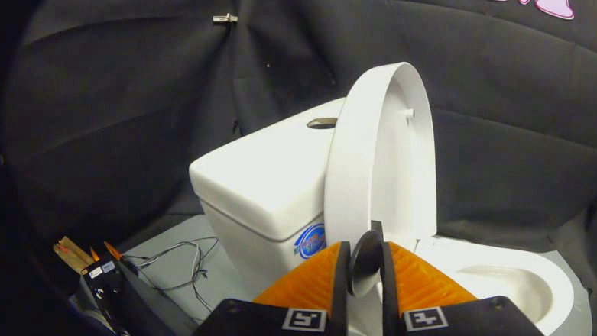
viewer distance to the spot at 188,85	83.8 cm
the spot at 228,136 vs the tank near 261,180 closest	The tank near 261,180
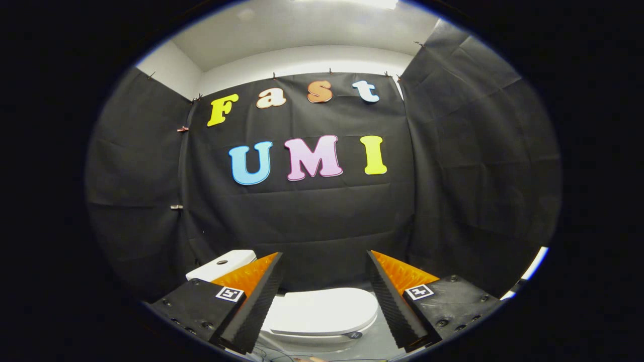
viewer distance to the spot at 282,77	114.4 cm
